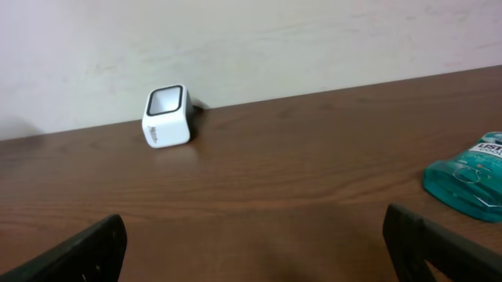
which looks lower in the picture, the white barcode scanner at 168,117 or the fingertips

The fingertips

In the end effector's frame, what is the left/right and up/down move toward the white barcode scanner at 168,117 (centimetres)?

14.6 centimeters to the left, 8.0 centimeters down

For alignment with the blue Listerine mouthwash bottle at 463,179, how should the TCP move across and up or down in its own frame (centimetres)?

22.1 centimeters to the right, 7.4 centimeters down

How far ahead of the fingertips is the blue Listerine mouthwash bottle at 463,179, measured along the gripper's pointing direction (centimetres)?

Around 15.0 centimeters

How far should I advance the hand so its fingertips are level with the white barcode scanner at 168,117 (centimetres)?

Around 35.6 centimeters

